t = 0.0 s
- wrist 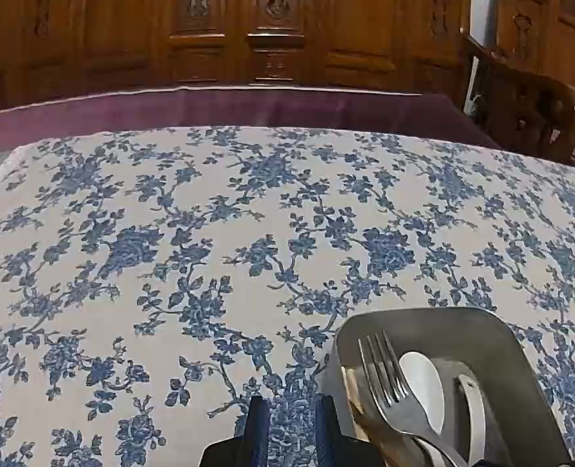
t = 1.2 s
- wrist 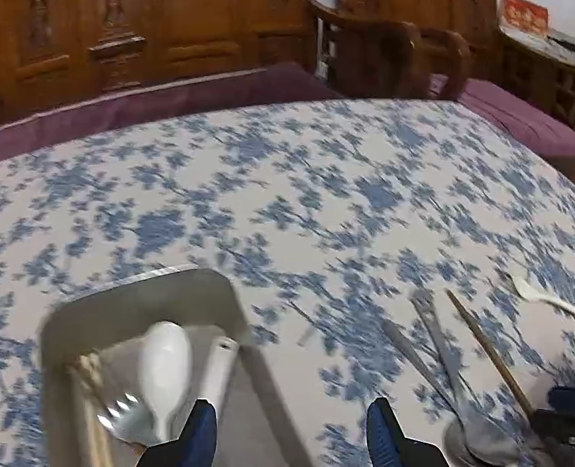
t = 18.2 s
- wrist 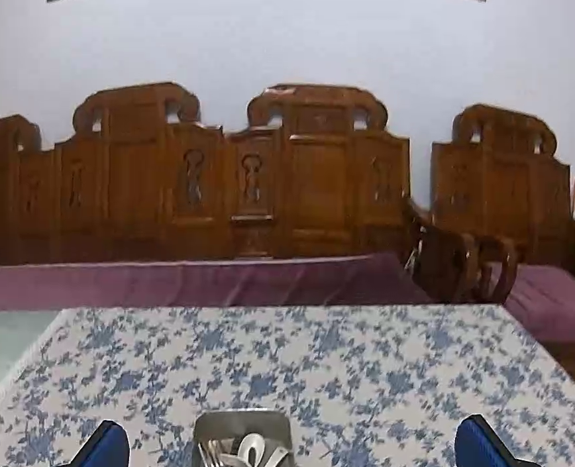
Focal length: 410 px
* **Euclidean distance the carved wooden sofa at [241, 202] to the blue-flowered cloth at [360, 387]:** 100.3 centimeters
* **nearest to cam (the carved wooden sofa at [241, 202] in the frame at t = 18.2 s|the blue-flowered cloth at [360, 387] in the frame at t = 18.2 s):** The blue-flowered cloth
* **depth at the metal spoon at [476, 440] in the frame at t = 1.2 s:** 21.2 centimeters
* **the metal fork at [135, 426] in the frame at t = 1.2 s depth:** 20.2 centimeters
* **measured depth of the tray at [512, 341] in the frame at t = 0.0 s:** 22.5 centimeters
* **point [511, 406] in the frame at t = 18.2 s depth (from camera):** 56.0 centimeters
